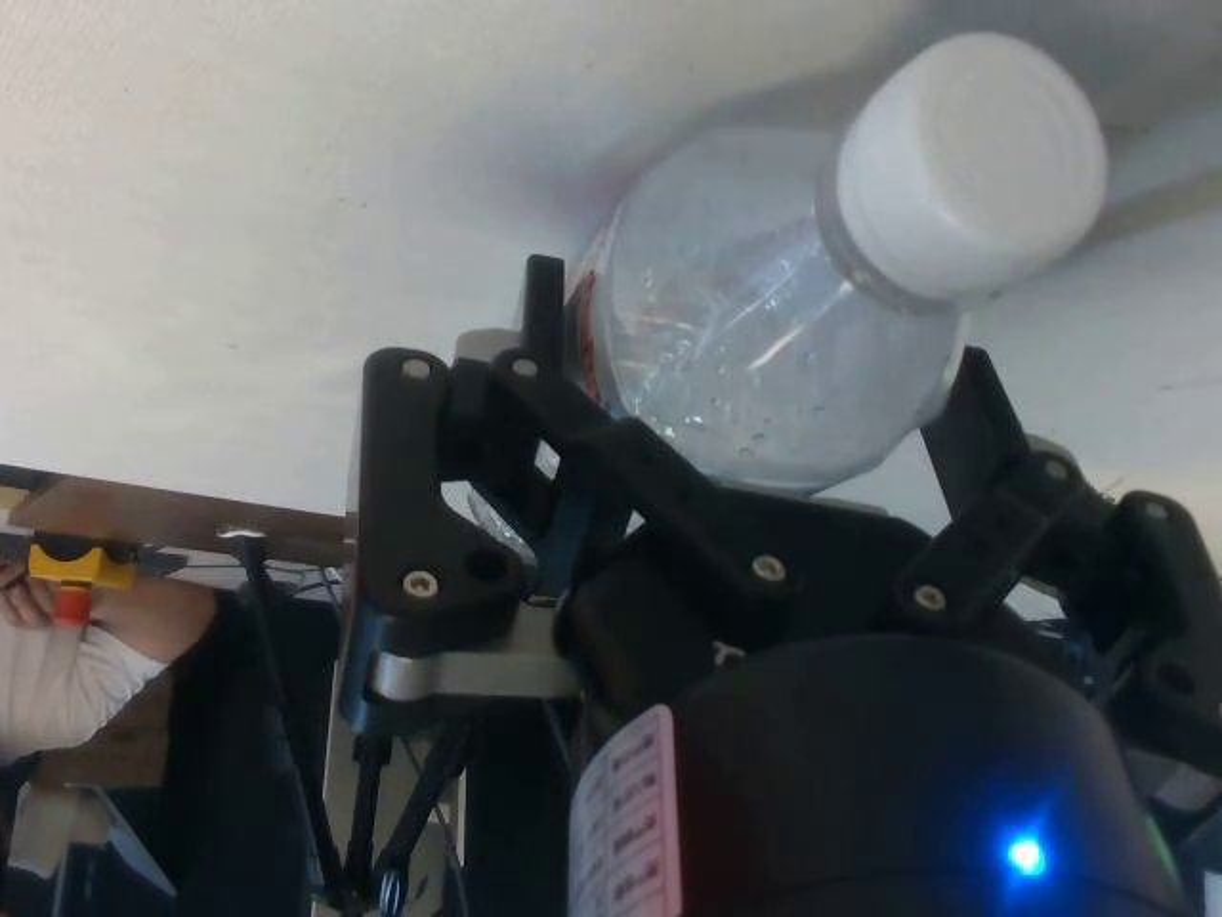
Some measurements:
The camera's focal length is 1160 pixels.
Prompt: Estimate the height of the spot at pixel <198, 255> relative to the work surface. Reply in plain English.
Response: Measured up from the work surface, the spot at pixel <198, 255> is at 0 millimetres.

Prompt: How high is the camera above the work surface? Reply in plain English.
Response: The lens's height over the work surface is 112 millimetres.

